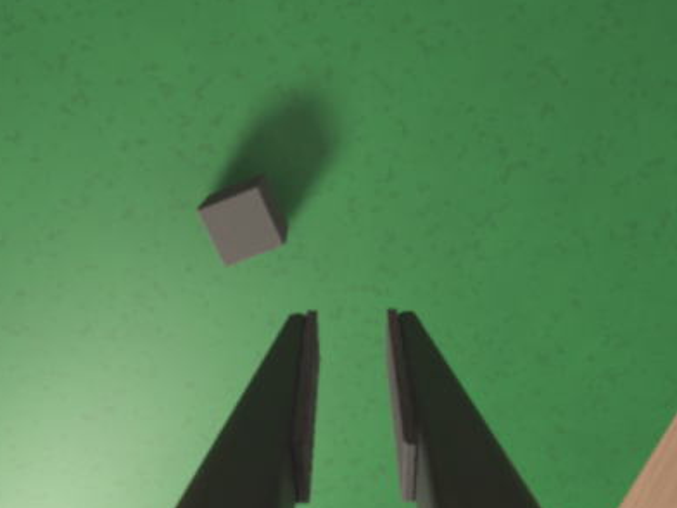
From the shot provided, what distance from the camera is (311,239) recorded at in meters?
0.256

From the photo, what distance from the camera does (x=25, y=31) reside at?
0.722 feet

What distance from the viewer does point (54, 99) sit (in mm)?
230

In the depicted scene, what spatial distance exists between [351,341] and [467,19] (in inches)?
6.57

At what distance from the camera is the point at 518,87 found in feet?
0.769

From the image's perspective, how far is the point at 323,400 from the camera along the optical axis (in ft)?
0.946

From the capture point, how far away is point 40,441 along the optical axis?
0.955 ft

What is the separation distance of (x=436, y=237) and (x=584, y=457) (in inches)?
6.71

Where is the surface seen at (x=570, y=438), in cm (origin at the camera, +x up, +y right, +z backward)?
(-10.8, 13.7, -30.3)

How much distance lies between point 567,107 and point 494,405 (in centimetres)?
16.5

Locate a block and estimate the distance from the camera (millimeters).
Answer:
(244, 220), 222 millimeters

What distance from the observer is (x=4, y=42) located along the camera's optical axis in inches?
8.71

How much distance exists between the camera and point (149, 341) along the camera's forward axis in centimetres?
27.2

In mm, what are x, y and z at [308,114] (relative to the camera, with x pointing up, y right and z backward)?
(64, -14, -236)

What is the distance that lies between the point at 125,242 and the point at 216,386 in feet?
0.299
